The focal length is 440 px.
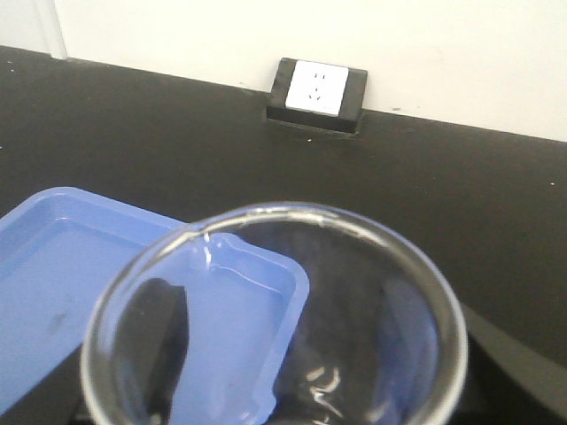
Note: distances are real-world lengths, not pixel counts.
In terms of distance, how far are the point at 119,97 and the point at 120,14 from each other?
15.8 cm

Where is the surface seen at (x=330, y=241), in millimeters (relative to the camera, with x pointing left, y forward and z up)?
(-12, 111, -11)

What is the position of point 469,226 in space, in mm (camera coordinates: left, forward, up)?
(-228, 541, -33)

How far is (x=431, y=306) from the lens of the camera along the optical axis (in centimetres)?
9.4

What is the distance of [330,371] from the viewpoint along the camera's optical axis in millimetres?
113

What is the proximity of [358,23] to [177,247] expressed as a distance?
0.652m

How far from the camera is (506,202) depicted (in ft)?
1.907

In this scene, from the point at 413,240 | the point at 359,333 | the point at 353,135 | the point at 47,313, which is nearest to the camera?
the point at 359,333

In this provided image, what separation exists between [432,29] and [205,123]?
0.370 m

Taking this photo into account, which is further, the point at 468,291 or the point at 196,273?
the point at 468,291

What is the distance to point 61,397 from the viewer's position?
7.6 cm

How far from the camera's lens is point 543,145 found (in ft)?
2.279

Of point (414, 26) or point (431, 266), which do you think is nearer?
point (431, 266)

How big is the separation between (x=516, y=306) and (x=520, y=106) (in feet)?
1.234

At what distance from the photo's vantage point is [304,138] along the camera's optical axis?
67.4 centimetres

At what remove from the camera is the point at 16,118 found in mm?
667

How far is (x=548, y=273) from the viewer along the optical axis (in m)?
0.487

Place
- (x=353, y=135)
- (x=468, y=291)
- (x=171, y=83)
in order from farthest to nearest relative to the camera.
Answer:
(x=171, y=83) > (x=353, y=135) > (x=468, y=291)

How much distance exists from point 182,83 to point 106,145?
221 mm

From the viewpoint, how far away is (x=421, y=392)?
83mm

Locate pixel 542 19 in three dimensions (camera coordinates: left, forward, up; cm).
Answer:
(-35.8, 60.9, 24.9)

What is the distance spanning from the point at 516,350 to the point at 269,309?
34.2 centimetres
